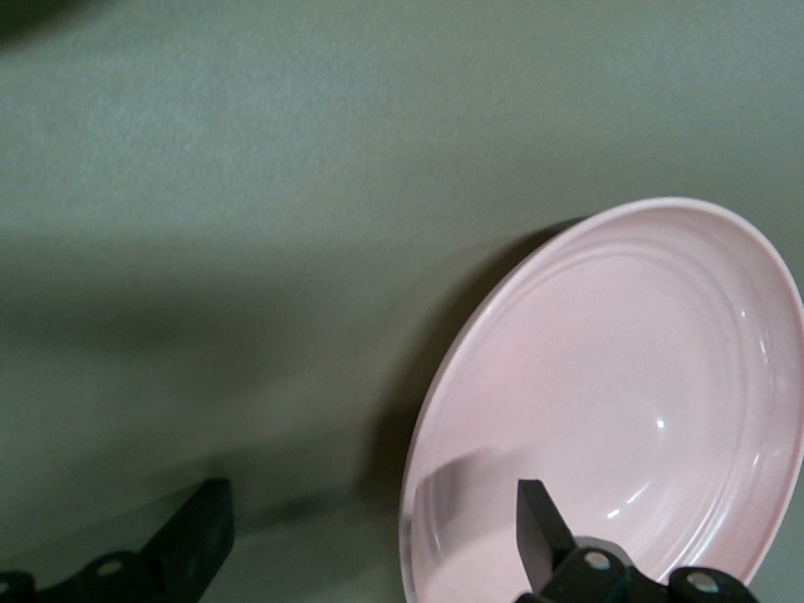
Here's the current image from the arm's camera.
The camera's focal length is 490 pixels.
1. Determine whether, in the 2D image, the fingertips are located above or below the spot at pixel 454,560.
Above.
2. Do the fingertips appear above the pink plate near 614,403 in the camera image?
No.
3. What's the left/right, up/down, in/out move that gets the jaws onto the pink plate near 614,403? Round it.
9 centimetres right / 2 centimetres up / 3 centimetres forward.
